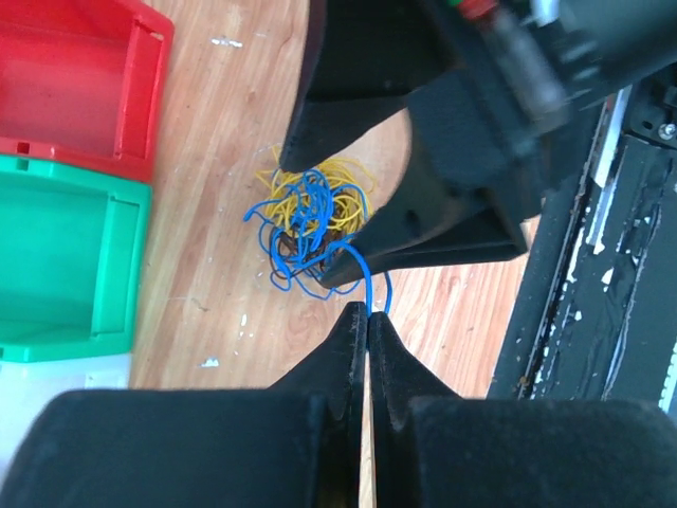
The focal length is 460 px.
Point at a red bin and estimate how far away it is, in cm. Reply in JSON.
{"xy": [39, 71], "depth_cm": 34.0}
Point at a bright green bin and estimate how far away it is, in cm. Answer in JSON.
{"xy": [30, 227], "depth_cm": 33.8}
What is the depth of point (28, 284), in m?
0.338
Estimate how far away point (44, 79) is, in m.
0.341
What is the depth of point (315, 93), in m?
0.160
